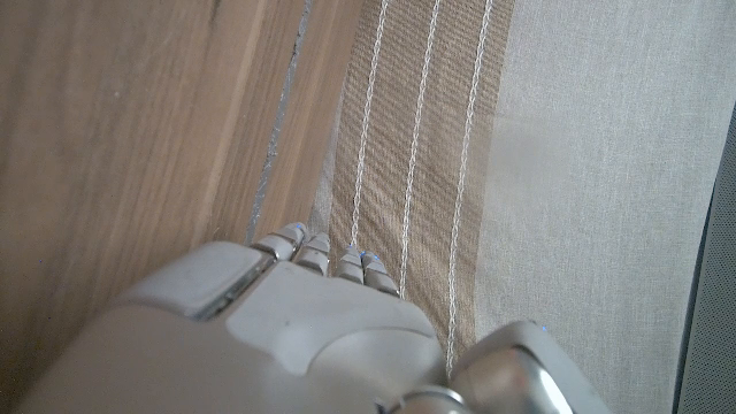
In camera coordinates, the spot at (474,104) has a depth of 35.0 cm.
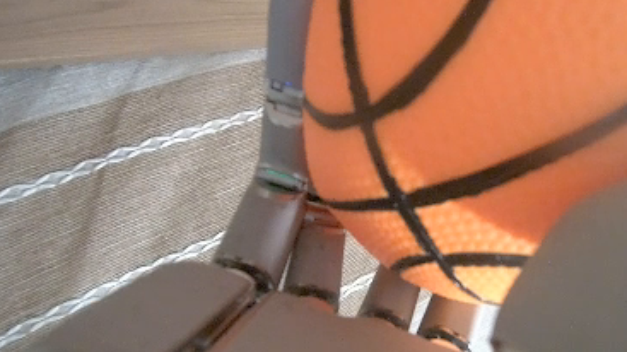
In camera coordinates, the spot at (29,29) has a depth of 37.1 cm.
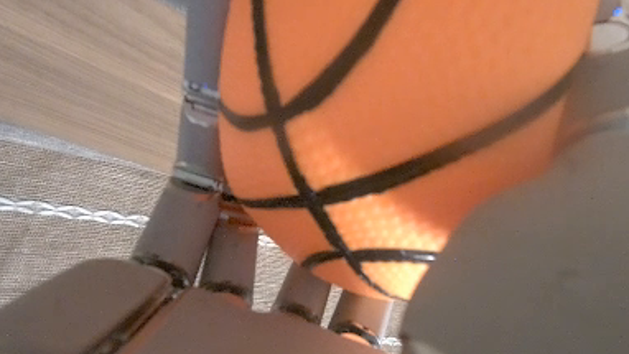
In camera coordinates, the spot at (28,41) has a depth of 22.8 cm.
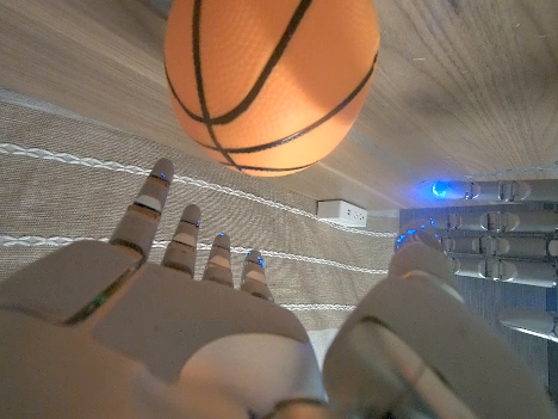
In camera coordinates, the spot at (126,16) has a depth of 19.2 cm.
